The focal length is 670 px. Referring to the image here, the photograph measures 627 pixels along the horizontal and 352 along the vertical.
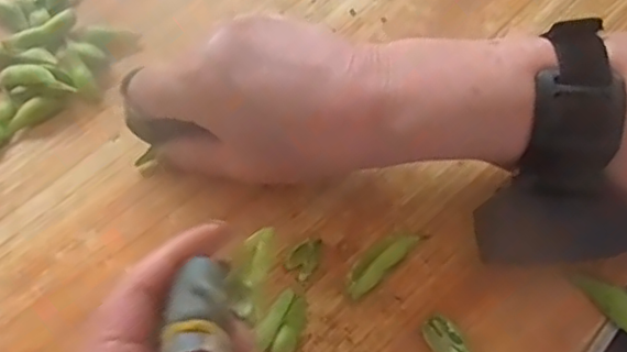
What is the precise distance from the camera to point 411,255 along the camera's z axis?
0.323 m

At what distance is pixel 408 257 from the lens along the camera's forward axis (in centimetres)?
32.3

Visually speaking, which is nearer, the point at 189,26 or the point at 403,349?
the point at 403,349

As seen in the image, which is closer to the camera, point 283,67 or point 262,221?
point 283,67

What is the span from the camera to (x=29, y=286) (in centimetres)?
32.1

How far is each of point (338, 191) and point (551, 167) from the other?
10.3 cm

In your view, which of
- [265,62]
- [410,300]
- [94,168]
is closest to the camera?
[265,62]

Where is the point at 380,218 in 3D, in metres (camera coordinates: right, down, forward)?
(0.033, 0.021, 0.332)

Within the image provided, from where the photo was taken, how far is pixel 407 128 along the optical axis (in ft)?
0.906

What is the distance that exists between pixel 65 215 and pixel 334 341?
148 mm

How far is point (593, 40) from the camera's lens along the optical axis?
28.6 centimetres

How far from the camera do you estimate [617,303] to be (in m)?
0.301

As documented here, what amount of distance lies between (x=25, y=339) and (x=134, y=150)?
10.5 centimetres

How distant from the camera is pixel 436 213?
1.089 feet

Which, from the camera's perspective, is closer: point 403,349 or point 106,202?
point 403,349

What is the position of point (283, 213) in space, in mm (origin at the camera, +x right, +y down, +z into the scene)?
(-15, 19, 334)

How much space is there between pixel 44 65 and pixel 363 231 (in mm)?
191

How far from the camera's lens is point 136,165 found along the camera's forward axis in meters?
0.345

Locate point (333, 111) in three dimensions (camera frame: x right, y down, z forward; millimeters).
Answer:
(8, -27, 276)

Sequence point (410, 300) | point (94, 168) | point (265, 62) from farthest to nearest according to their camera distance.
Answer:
1. point (94, 168)
2. point (410, 300)
3. point (265, 62)

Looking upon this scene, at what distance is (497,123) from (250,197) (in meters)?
0.127

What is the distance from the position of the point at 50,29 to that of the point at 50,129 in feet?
0.197

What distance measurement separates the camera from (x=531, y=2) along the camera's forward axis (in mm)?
384
